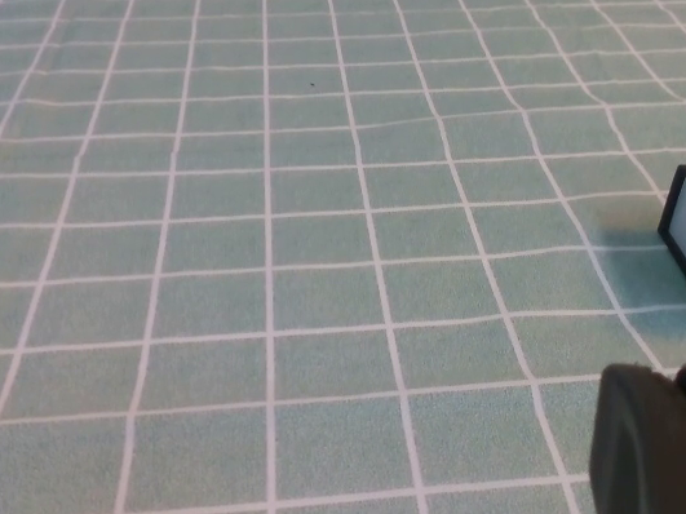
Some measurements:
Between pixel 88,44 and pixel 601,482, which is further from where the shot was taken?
pixel 88,44
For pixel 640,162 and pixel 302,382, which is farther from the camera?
pixel 640,162
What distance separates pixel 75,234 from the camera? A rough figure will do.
around 38 cm
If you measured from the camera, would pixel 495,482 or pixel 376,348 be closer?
pixel 495,482
